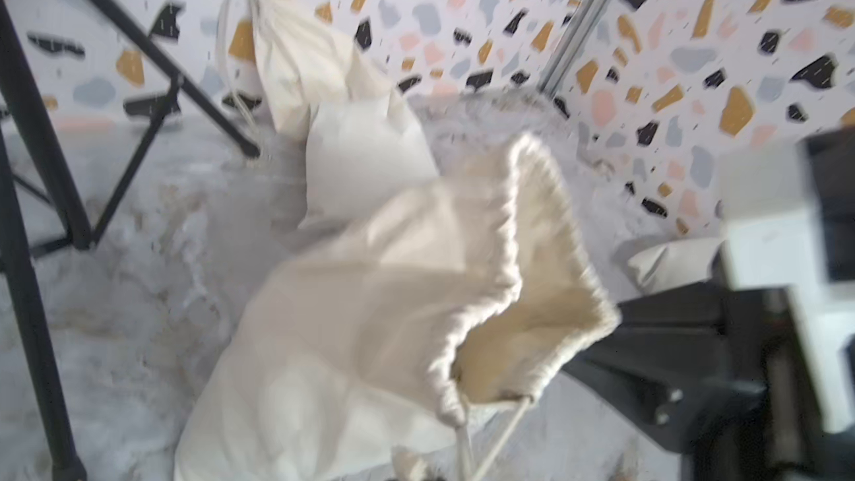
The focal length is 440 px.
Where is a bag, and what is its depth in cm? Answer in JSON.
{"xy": [338, 106], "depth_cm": 45.3}
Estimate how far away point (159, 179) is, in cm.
45.9
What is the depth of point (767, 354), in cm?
16.6
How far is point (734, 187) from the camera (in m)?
0.125
